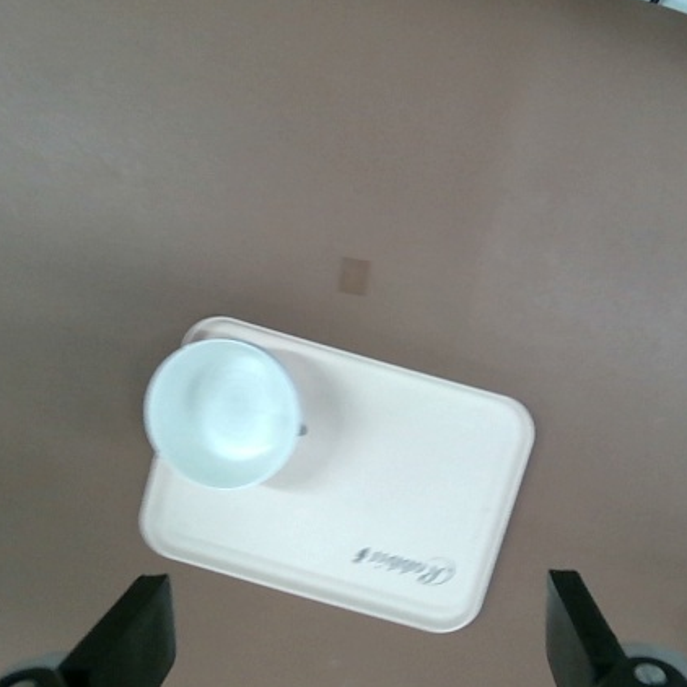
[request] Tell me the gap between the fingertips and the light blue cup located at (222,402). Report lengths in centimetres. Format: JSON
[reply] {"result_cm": 39.1}
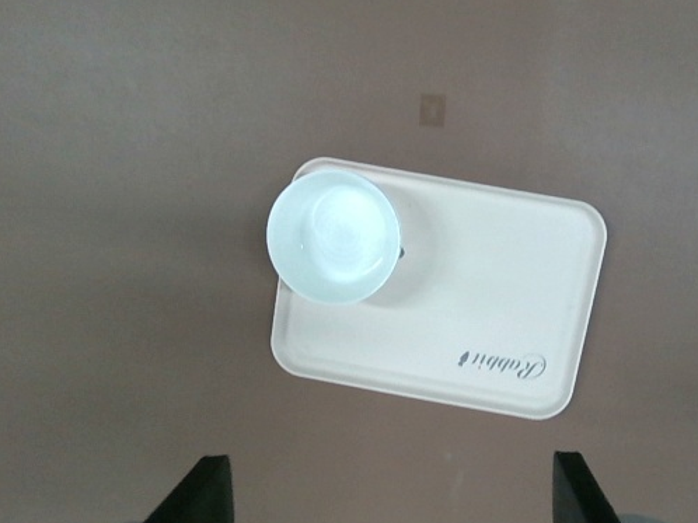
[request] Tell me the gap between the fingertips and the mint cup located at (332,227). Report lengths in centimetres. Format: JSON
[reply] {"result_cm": 37.4}
